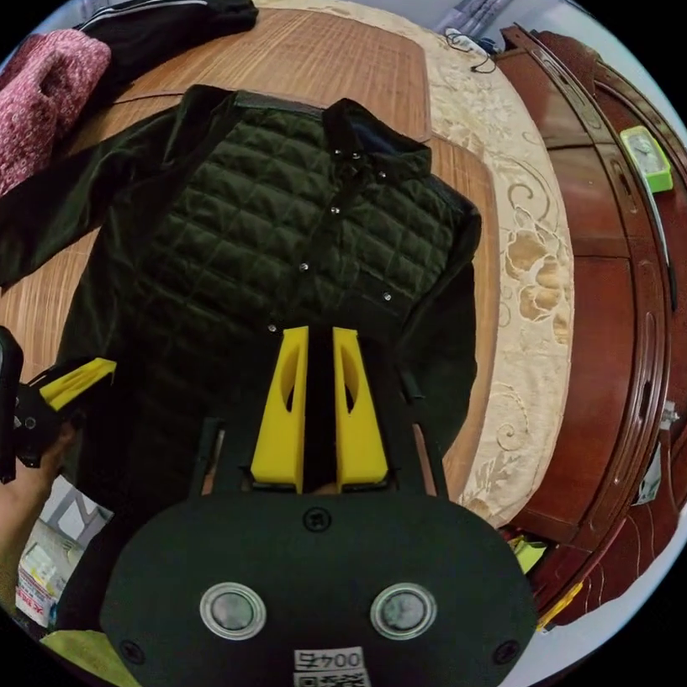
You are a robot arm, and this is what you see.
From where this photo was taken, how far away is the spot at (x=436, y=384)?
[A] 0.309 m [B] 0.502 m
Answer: [A]
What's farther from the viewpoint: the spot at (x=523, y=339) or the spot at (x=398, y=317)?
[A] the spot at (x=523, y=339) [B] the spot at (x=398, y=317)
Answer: [A]
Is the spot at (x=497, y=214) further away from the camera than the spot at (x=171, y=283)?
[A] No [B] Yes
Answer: [B]
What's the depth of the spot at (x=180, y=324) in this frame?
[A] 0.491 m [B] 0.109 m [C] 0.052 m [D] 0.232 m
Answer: [D]
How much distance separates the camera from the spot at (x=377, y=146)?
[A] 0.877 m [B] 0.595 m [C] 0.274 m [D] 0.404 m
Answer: [C]
